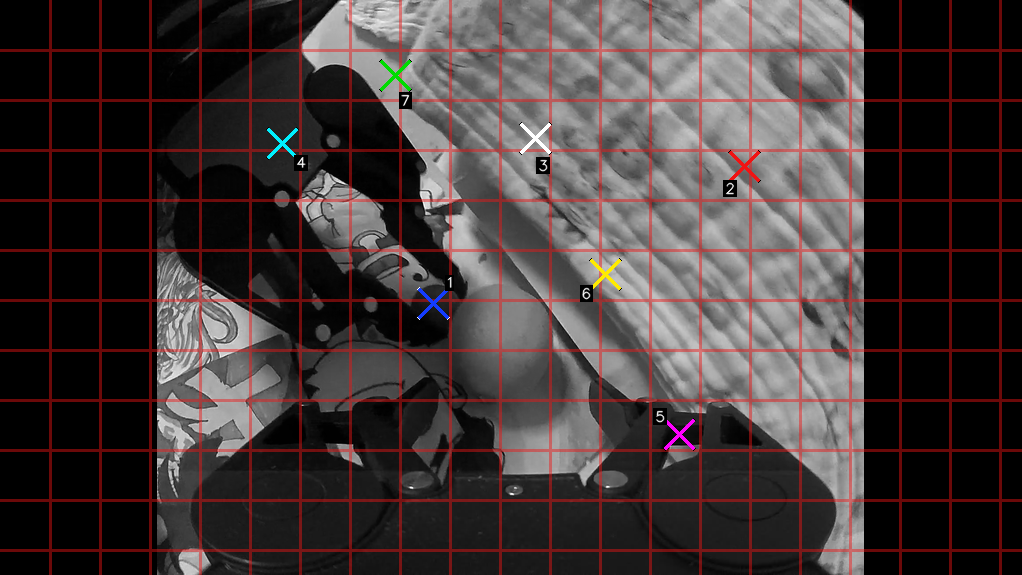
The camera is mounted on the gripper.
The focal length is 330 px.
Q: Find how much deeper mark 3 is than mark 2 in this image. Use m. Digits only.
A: 0.046
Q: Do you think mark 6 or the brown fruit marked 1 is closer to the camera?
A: mark 6
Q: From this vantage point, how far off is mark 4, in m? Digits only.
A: 0.101
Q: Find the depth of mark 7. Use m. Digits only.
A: 0.286
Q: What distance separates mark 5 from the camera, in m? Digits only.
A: 0.081
